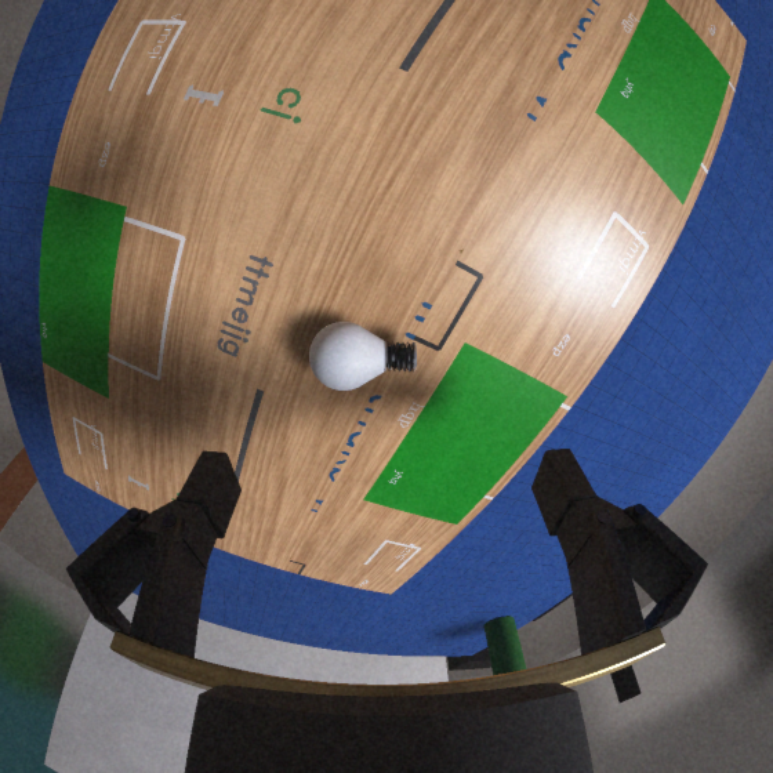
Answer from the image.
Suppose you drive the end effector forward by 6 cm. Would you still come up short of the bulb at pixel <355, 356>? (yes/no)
no
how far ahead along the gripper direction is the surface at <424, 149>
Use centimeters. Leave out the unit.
5.1
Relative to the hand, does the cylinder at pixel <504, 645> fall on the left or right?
right
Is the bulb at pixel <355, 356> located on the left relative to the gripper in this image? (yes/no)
yes
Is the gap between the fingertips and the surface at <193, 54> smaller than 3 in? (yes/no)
no
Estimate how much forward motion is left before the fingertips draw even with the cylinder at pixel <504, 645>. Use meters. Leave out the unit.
0.010
